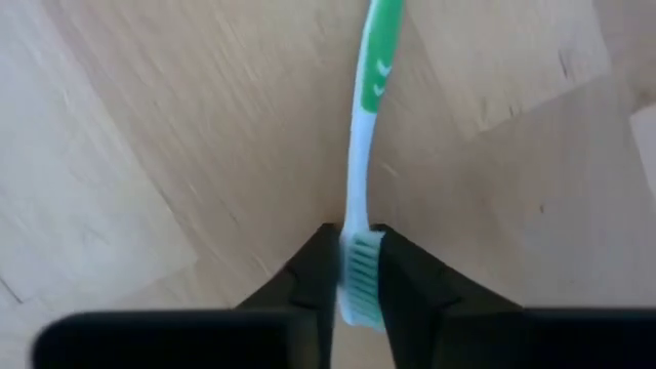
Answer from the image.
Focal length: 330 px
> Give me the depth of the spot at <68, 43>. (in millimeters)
Approx. 94 millimeters
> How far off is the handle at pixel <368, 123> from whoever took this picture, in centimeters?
Approx. 9.4 centimeters
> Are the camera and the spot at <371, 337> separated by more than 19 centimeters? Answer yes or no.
No
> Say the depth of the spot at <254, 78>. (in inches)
Approx. 3.7 inches
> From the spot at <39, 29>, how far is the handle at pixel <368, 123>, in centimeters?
Approx. 9.7 centimeters
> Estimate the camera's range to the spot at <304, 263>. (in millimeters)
Approx. 75 millimeters
